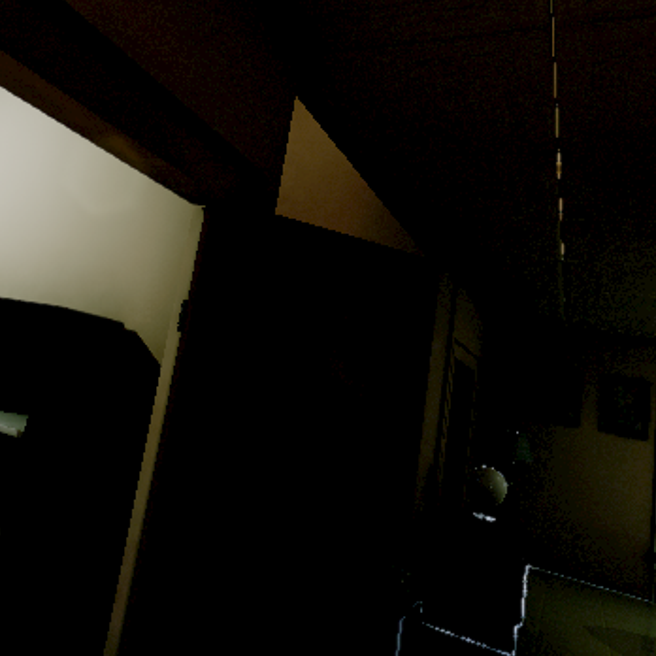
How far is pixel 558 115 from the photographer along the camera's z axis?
251cm

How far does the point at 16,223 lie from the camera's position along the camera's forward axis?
8.11 ft

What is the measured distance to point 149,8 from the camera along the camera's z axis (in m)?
1.39

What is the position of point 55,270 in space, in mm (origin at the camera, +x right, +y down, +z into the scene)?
(-1143, -243, 2349)

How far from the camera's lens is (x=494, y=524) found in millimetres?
5401

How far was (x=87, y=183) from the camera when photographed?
2363mm

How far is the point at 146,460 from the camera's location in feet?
6.29

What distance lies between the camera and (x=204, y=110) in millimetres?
1678

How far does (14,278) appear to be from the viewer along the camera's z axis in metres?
2.42

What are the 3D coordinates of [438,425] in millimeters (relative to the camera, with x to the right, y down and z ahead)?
(914, 816, 5841)

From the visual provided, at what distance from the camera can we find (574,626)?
6068 mm

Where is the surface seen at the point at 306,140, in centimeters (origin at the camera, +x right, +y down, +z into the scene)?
(-25, -191, 592)
